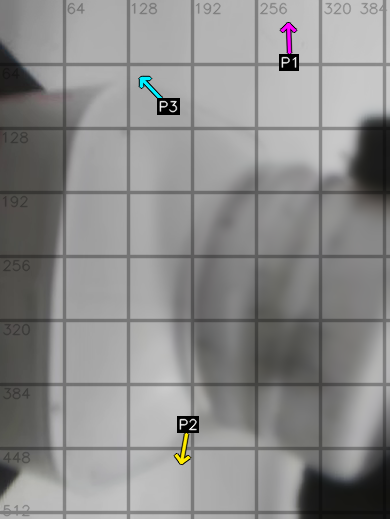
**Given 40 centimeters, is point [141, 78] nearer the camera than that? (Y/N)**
Y

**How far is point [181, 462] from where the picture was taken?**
27 centimeters

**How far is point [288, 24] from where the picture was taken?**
31 centimeters

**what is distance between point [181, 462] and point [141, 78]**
18 centimeters

